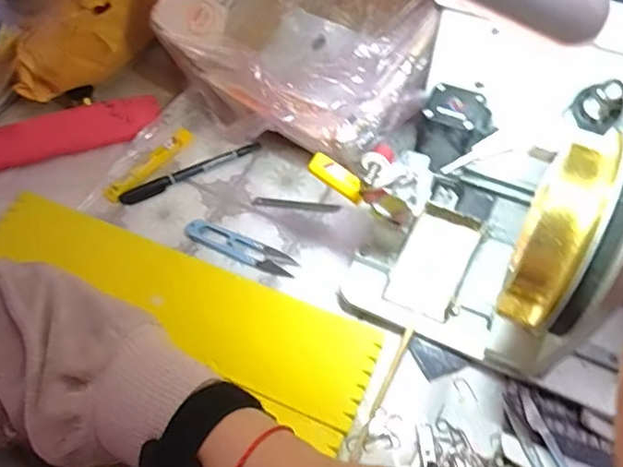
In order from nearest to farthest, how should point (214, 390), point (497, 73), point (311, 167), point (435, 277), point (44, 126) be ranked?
point (214, 390)
point (311, 167)
point (497, 73)
point (435, 277)
point (44, 126)

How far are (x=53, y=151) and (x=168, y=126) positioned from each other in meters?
0.114

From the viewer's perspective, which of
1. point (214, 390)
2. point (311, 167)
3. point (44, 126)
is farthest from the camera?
point (44, 126)

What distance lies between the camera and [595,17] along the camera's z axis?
19.4 centimetres

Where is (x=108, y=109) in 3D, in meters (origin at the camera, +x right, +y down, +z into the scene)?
(-0.202, -0.123, 0.572)

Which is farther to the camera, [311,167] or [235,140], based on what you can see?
[235,140]

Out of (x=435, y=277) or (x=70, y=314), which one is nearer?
(x=70, y=314)

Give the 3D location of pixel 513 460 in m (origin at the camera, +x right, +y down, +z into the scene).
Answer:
(0.137, 0.154, 0.404)

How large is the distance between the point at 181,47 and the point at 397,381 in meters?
0.333

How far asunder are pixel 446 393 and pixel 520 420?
0.171 ft

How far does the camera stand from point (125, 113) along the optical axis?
1.882ft

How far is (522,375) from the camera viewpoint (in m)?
0.422

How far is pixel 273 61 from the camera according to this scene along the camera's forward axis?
572 mm

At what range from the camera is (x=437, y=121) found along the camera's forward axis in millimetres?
443

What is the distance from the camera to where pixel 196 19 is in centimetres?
50.6

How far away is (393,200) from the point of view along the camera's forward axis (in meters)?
0.384

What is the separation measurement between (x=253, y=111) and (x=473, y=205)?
0.200 meters

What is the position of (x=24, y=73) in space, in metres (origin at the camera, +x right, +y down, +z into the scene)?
(-0.282, -0.157, 0.562)

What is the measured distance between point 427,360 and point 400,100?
20.3cm

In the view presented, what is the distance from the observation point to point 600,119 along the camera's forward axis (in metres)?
0.329

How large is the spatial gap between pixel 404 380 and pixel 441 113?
201 millimetres

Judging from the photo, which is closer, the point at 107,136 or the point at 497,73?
the point at 497,73

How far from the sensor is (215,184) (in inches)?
21.43
